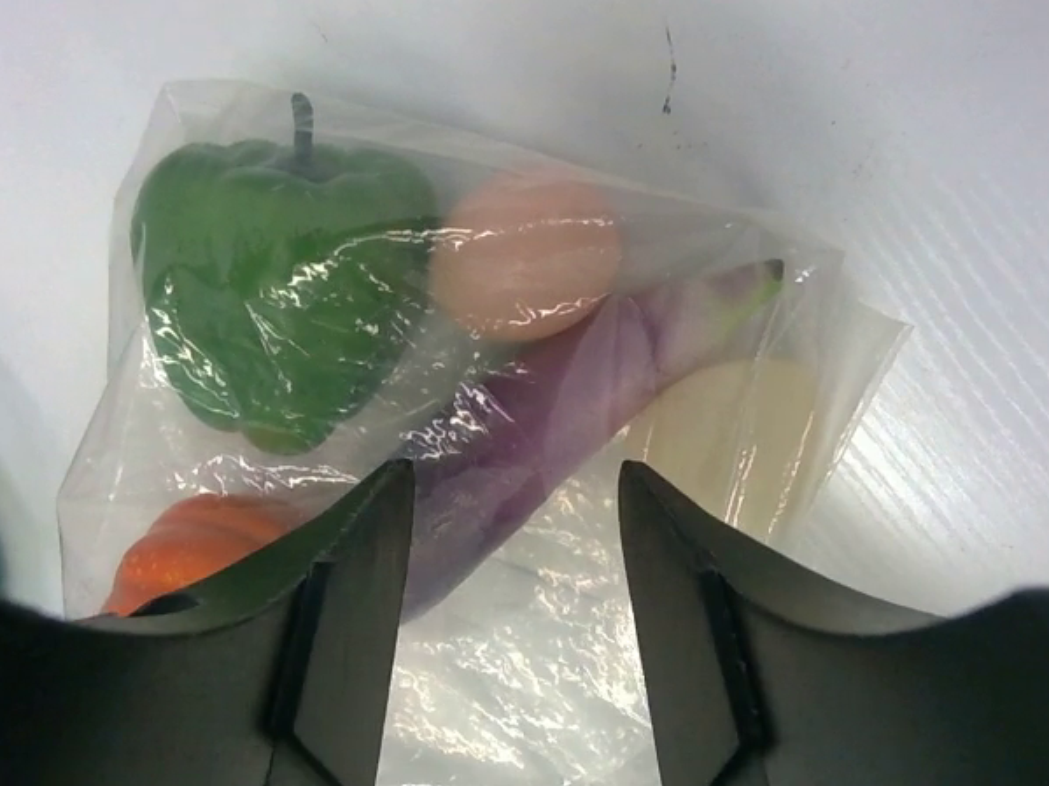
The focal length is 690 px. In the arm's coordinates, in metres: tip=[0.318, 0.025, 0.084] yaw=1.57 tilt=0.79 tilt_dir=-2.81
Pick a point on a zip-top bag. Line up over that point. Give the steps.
Zip-top bag: pixel (531, 662)
Spot straight below the gripper: (560, 443)
Offset right in the image: about -0.021 m
Offset up in the image: about -0.087 m
Image right, in the arm's axes = (cos(yaw), sin(yaw)) = (cos(1.57), sin(1.57)) = (0.001, 1.000)
Image up, in the arm's axes = (-sin(yaw), cos(yaw)) = (-1.000, 0.001)
Move = offset right * image right + offset up * image up = -0.021 * (0.001, 1.000) + (-0.087) * (-1.000, 0.001) = (0.087, -0.021) m
Target = tip + move = (0.318, 0.025) + (0.087, -0.021) = (0.405, 0.004) m
Distance to move = sqrt(0.087^2 + (-0.021)^2) = 0.089 m
Lined up already (within 0.02 m)? 0.089 >= 0.02, so no
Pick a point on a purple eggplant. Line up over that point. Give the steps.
Purple eggplant: pixel (568, 400)
Spot straight below the gripper: (560, 443)
Offset right in the image: about 0.002 m
Offset up in the image: about 0.011 m
Image right, in the arm's axes = (cos(yaw), sin(yaw)) = (cos(1.57), sin(1.57)) = (0.001, 1.000)
Image up, in the arm's axes = (-sin(yaw), cos(yaw)) = (-1.000, 0.001)
Move = offset right * image right + offset up * image up = 0.002 * (0.001, 1.000) + 0.011 * (-1.000, 0.001) = (-0.011, 0.002) m
Target = tip + move = (0.318, 0.025) + (-0.011, 0.002) = (0.307, 0.027) m
Distance to move = sqrt((-0.011)^2 + 0.002^2) = 0.011 m
Lined up already (within 0.02 m)? 0.011 < 0.02, so yes
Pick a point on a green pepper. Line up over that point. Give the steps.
Green pepper: pixel (279, 286)
Spot straight below the gripper: (560, 443)
Offset right in the image: about -0.068 m
Offset up in the image: about 0.042 m
Image right, in the arm's axes = (cos(yaw), sin(yaw)) = (cos(1.57), sin(1.57)) = (0.001, 1.000)
Image up, in the arm's axes = (-sin(yaw), cos(yaw)) = (-1.000, 0.001)
Move = offset right * image right + offset up * image up = -0.068 * (0.001, 1.000) + 0.042 * (-1.000, 0.001) = (-0.042, -0.068) m
Target = tip + move = (0.318, 0.025) + (-0.042, -0.068) = (0.276, -0.043) m
Distance to move = sqrt((-0.042)^2 + (-0.068)^2) = 0.080 m
Lined up already (within 0.02 m)? 0.080 >= 0.02, so no
